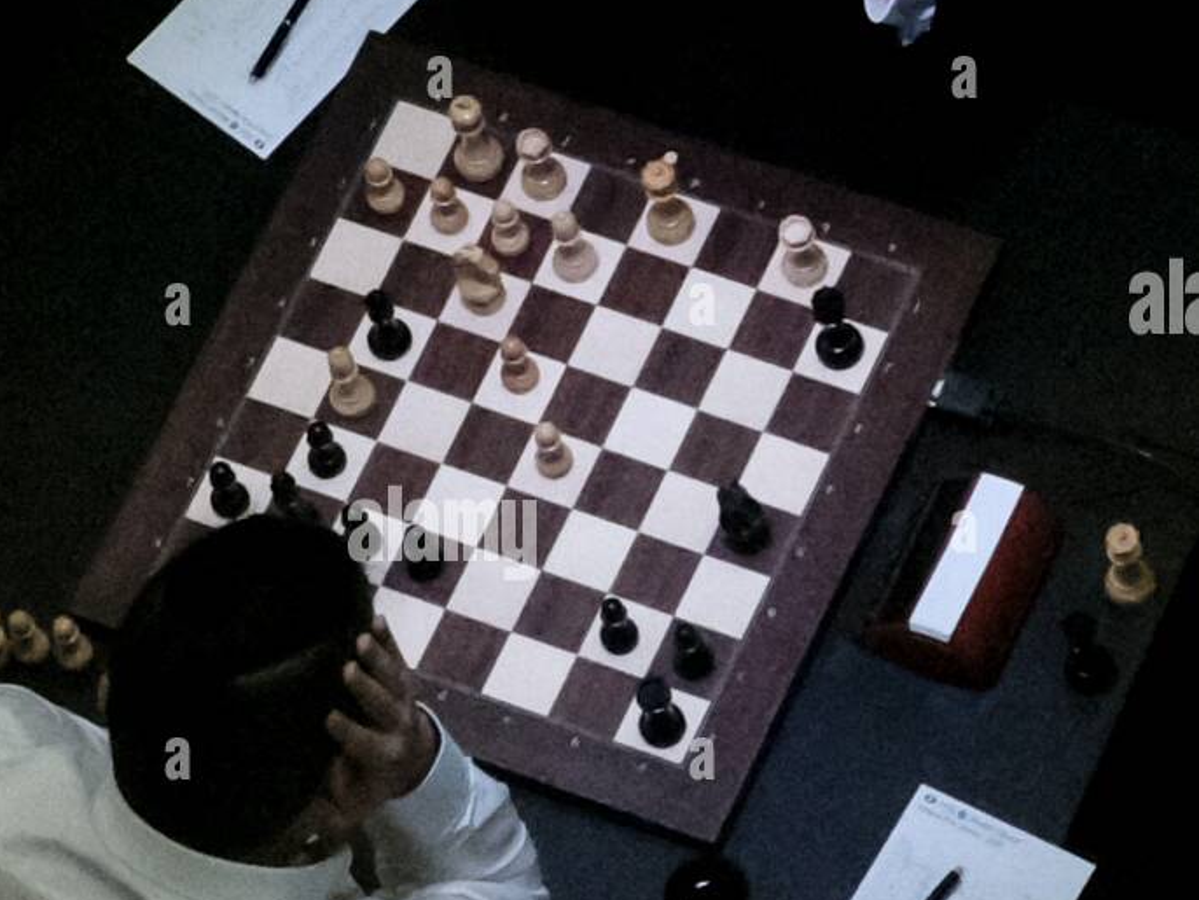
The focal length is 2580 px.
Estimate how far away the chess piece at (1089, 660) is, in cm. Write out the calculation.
Opposite edges: (1087, 614), (1090, 698)
True size ≈ 8.9 cm
Apparent size = √((1090 - 1087)² + (698 - 614)²) = 84 px
Distance from the camera = focal length × true size / apparent size = 2580 × 8.9 / 84 = 273.4 cm
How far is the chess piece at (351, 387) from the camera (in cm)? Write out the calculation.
Opposite edges: (347, 346), (348, 420)
True size ≈ 8.3 cm
Apparent size = √((348 - 347)² + (420 - 346)²) = 74 px
Distance from the camera = focal length × true size / apparent size = 2580 × 8.3 / 74 = 289.4 cm
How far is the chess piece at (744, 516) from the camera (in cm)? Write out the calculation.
Opposite edges: (739, 483), (740, 559)
True size ≈ 8.2 cm
Apparent size = √((740 - 739)² + (559 - 483)²) = 76 px
Distance from the camera = focal length × true size / apparent size = 2580 × 8.2 / 76 = 278.4 cm
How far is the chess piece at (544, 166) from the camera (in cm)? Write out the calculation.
Opposite edges: (536, 128), (547, 203)
True size ≈ 8.8 cm
Apparent size = √((547 - 536)² + (203 - 128)²) = 76 px
Distance from the camera = focal length × true size / apparent size = 2580 × 8.8 / 76 = 298.7 cm
